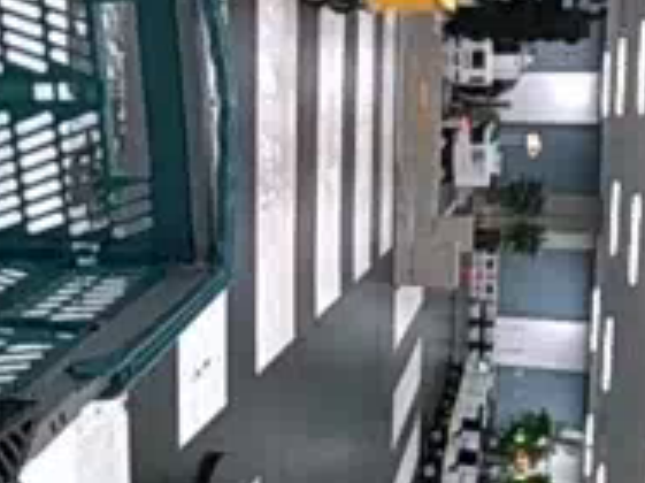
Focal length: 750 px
**For this image, determine the depth of the spot at (x=443, y=336). No need to be exact. Say it as you would aloud.**
one thousand one hundred seventeen centimetres

**Estimate the real-world distance between the spot at (x=256, y=119) and the spot at (x=81, y=98). No need to be exact. Say it as you would aloud.**
two hundred sixty-eight centimetres

**Find the distance between the spot at (x=419, y=43) and the camera. No need to be exact. Say it as you would aloud.**
six hundred ninety-three centimetres

**which is nearer, the spot at (x=81, y=98) or the spot at (x=477, y=429)**
the spot at (x=81, y=98)

**Compare the depth of the spot at (x=256, y=119) and the spot at (x=632, y=219); which is closer to the camera?**
the spot at (x=256, y=119)

**Estimate how far from the lens the spot at (x=222, y=308) is. No need to be exact. Say it as you would aloud.**
two hundred eighty centimetres

**How far off is the spot at (x=419, y=43) from the spot at (x=222, y=308)? No need to be exact. Say it as you would aloud.**
four hundred eighty-one centimetres

